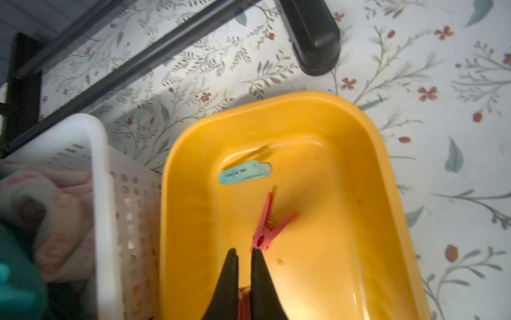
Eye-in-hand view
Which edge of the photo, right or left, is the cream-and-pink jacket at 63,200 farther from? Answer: right
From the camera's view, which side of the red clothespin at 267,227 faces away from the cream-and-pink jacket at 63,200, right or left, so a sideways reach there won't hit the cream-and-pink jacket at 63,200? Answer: right
